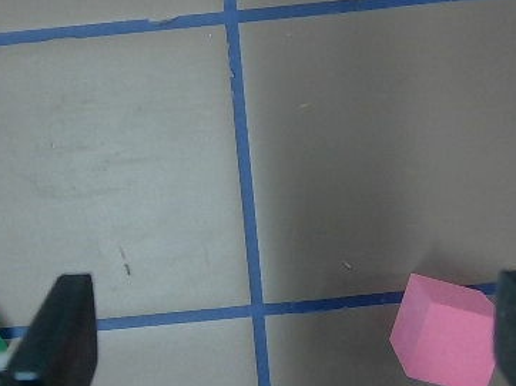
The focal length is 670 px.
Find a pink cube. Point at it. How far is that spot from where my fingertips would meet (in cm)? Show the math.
Where the fingertips would meet: at (294, 284), depth ≈ 15.9 cm
Pink cube: at (442, 332), depth ≈ 46.9 cm
Ahead = object depth − fingertip depth = 46.9 − 15.9 = 31.0 cm
Right of the fingertips ≈ 12.6 cm
Down from the fingertips ≈ 10.9 cm
Straight-line distance = √(ahead² + right² + down²) = √(31.0² + 12.6² + 10.9²) = 35.2 cm
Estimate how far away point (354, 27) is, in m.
0.510
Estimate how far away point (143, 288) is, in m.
0.534
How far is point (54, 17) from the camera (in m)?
0.509
